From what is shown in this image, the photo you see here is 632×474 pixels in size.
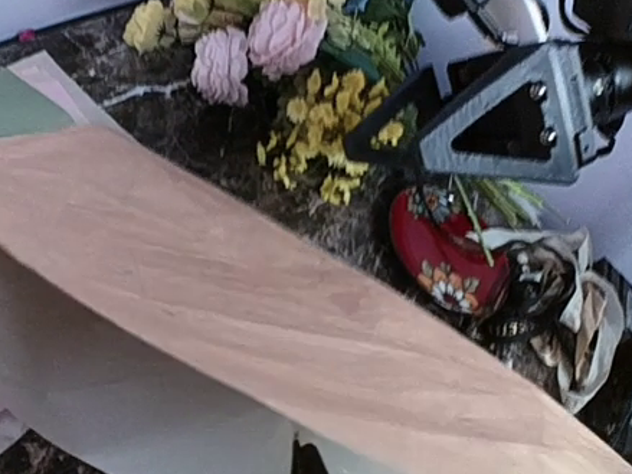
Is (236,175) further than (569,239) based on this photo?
No

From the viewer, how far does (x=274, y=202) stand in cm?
44.9

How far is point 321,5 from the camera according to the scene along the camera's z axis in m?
0.403

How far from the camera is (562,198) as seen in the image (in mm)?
678

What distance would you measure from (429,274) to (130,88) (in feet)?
1.141

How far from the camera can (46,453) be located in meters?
0.246

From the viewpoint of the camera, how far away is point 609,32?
0.783 ft

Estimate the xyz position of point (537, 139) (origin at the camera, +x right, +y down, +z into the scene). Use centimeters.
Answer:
(10.4, -4.4, 21.1)

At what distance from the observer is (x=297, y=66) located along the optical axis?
0.427 m

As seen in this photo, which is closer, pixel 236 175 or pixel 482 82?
pixel 482 82

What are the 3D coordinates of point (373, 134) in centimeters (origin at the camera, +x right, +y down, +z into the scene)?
(3.3, -5.7, 27.3)

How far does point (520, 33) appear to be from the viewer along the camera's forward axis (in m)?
0.231

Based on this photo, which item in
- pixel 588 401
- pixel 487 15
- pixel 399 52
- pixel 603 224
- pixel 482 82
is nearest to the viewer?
pixel 482 82

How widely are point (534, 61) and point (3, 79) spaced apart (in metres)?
0.437

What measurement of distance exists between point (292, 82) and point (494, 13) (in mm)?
244

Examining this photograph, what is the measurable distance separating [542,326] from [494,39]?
1.097ft

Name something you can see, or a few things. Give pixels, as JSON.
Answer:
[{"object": "yellow flowers", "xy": [331, 128]}]

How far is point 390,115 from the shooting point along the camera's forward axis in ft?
0.898
